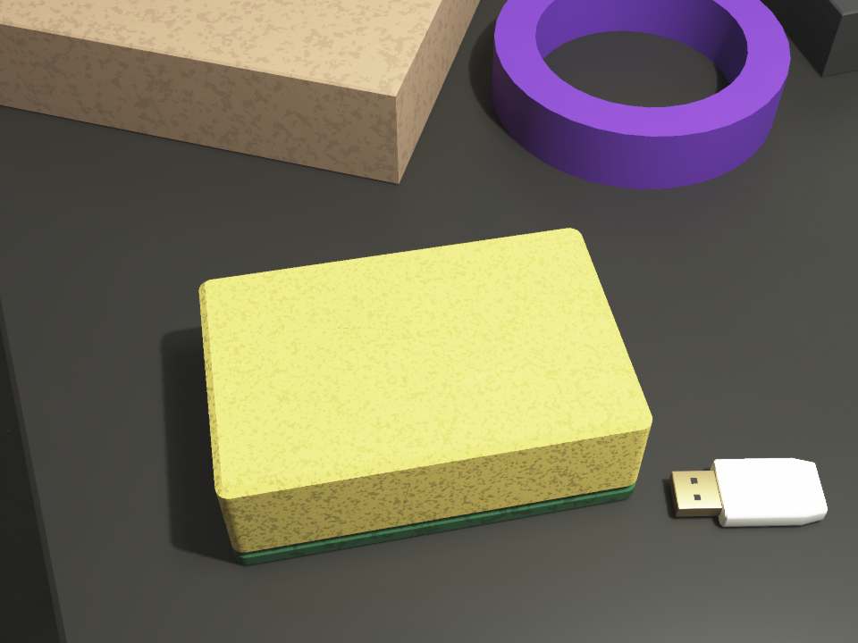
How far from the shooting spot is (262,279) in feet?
1.017

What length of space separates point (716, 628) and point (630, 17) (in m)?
0.252

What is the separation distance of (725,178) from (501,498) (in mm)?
161

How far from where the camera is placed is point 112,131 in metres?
0.406

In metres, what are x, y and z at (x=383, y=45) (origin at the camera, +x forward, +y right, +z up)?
(0.373, -0.015, 0.093)

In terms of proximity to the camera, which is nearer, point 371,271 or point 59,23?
point 371,271

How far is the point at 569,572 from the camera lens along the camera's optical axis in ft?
0.963

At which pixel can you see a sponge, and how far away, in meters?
(416,394), 0.285 meters

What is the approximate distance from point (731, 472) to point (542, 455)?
5.9 cm

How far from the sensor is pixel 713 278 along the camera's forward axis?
1.179 feet

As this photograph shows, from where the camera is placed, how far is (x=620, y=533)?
0.301 m

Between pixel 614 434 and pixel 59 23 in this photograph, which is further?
pixel 59 23

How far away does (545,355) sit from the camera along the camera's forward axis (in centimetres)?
29.2

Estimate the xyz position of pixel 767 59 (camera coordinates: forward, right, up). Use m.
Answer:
(0.393, 0.120, 0.093)

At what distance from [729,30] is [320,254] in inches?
6.98

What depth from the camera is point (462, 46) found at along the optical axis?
1.434ft

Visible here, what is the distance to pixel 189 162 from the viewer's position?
0.396 metres

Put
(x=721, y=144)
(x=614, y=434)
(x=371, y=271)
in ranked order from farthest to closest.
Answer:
1. (x=721, y=144)
2. (x=371, y=271)
3. (x=614, y=434)

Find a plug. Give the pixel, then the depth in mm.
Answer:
(751, 492), 300 mm
